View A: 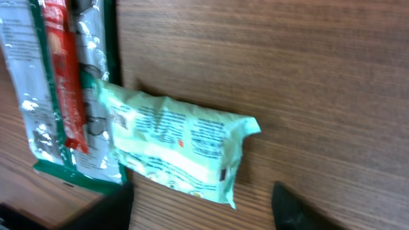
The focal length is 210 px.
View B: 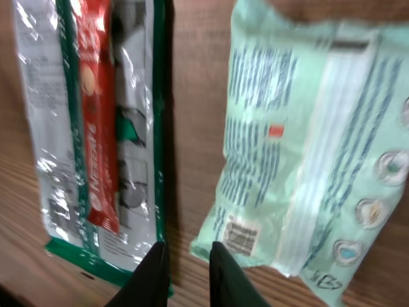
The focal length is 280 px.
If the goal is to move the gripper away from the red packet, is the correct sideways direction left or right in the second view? right
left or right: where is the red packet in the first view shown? left
